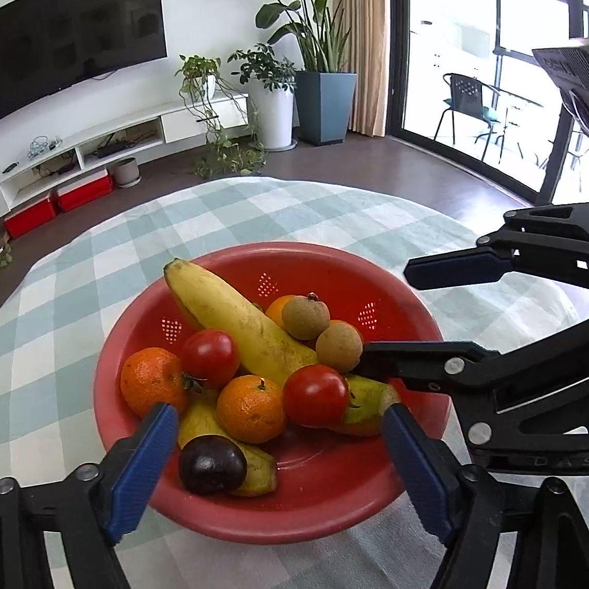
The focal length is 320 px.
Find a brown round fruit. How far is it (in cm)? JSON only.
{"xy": [304, 317], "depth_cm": 19.4}
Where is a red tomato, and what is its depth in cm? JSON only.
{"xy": [316, 392], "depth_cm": 15.3}
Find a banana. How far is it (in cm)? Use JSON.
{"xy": [198, 422], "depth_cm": 17.0}
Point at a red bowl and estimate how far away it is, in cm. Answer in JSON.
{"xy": [313, 489], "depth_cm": 14.3}
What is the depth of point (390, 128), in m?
2.220
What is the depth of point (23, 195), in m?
1.320
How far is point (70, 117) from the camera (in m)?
1.322
